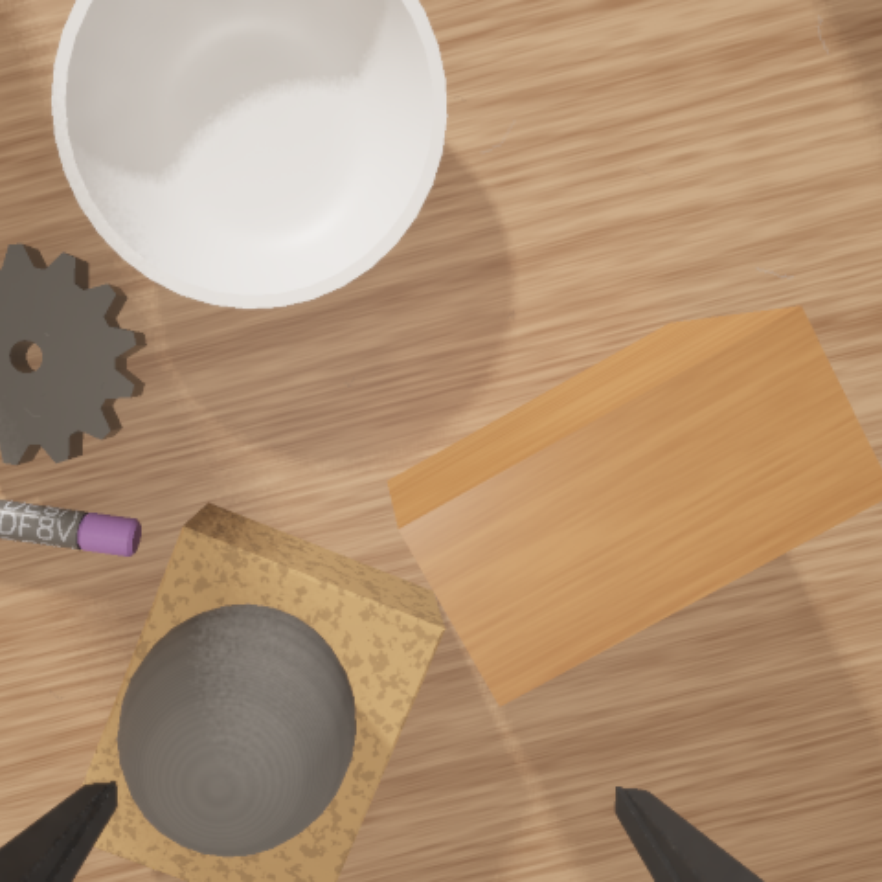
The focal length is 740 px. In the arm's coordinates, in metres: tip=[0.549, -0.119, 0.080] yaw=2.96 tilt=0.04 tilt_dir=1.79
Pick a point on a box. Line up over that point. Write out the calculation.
Box: at (361, 629)
Spot straight below the gripper: (363, 638)
Error right in the picture ≈ 0.000 m
Error up in the picture ≈ 0.002 m
Picture right, in the arm's axes = (cos(yaw), sin(yaw)) = (cos(2.96), sin(2.96)) = (-0.984, 0.181)
Picture up, in the arm's axes = (-sin(yaw), cos(yaw)) = (-0.181, -0.984)
Move = error right × picture right + error up × picture up = 0.000 × (-0.984, 0.181) + 0.002 × (-0.181, -0.984) = (0.000, -0.002) m
New position = tip + move = (0.549, -0.119) + (0.000, -0.002) = (0.549, -0.121) m
Distance to move = √(0.000² + (-0.002)²) = 0.002 m
Lined up before moving (within 0.02 m)? 0.002 < 0.02, so yes
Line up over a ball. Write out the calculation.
Ball: at (236, 730)
Spot straight below the gripper: (363, 638)
Error right in the picture ≈ -0.021 m
Error up in the picture ≈ 0.000 m
Picture right, in the arm's axes = (cos(yaw), sin(yaw)) = (cos(2.96), sin(2.96)) = (-0.984, 0.181)
Picture up, in the arm's axes = (-sin(yaw), cos(yaw)) = (-0.181, -0.984)
Move = error right × picture right + error up × picture up = -0.021 × (-0.984, 0.181) + 0.000 × (-0.181, -0.984) = (0.021, -0.004) m
New position = tip + move = (0.549, -0.119) + (0.021, -0.004) = (0.570, -0.123) m
Distance to move = √(0.021² + (-0.004)²) = 0.021 m
Lined up before moving (within 0.02 m)? 0.021 ≥ 0.02, so no
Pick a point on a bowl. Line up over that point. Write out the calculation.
Bowl: at (250, 138)
Spot straight below the gripper: (363, 638)
Error right in the picture ≈ -0.028 m
Error up in the picture ≈ 0.116 m
Picture right, in the arm's axes = (cos(yaw), sin(yaw)) = (cos(2.96), sin(2.96)) = (-0.984, 0.181)
Picture up, in the arm's axes = (-sin(yaw), cos(yaw)) = (-0.181, -0.984)
Move = error right × picture right + error up × picture up = -0.028 × (-0.984, 0.181) + 0.116 × (-0.181, -0.984) = (0.007, -0.119) m
New position = tip + move = (0.549, -0.119) + (0.007, -0.119) = (0.556, -0.238) m
Distance to move = √(0.007² + (-0.119)²) = 0.119 m
Lined up before moving (within 0.02 m)? 0.119 ≥ 0.02, so no
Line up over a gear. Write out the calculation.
Gear: at (2, 342)
Spot straight below the gripper: (363, 638)
Error right in the picture ≈ -0.088 m
Error up in the picture ≈ 0.065 m
Picture right, in the arm's axes = (cos(yaw), sin(yaw)) = (cos(2.96), sin(2.96)) = (-0.984, 0.181)
Picture up, in the arm's axes = (-sin(yaw), cos(yaw)) = (-0.181, -0.984)
Move = error right × picture right + error up × picture up = -0.088 × (-0.984, 0.181) + 0.065 × (-0.181, -0.984) = (0.075, -0.080) m
New position = tip + move = (0.549, -0.119) + (0.075, -0.080) = (0.624, -0.199) m
Distance to move = √(0.075² + (-0.080)²) = 0.110 m
Lined up before moving (within 0.02 m)? 0.110 ≥ 0.02, so no
